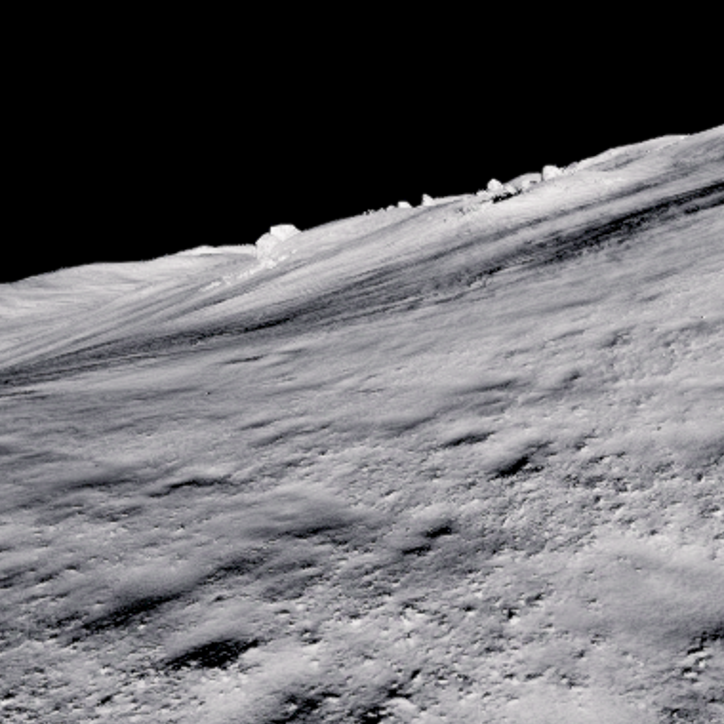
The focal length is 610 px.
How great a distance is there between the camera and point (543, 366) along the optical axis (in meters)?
9.92

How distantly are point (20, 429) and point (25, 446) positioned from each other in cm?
184

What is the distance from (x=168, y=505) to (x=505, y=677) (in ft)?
17.0

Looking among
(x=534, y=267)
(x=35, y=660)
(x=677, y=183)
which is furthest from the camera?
(x=677, y=183)

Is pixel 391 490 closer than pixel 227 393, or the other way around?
pixel 391 490

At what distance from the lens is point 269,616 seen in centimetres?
537

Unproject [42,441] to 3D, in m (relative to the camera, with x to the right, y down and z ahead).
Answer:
(-5.92, 1.41, 12.58)

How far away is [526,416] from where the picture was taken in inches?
325

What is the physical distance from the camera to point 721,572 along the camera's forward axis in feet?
15.6

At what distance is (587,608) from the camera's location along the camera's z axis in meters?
4.70

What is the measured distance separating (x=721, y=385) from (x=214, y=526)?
21.5 ft

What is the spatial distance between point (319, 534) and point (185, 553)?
137 centimetres

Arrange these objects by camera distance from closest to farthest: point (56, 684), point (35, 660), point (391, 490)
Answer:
point (56, 684) → point (35, 660) → point (391, 490)

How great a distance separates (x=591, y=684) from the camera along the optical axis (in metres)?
4.02

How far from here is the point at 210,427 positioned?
11110 mm

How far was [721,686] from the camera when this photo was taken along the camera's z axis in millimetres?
3775

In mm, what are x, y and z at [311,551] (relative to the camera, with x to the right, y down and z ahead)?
(-451, 1837, 6333)

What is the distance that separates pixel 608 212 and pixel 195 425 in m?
26.0

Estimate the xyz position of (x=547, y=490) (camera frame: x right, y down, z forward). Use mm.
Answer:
(2006, 1350, 6452)

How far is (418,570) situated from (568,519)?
1.56 metres

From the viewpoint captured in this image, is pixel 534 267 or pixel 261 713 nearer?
pixel 261 713

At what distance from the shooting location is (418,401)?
9961 millimetres

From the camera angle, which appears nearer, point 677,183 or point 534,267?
point 534,267
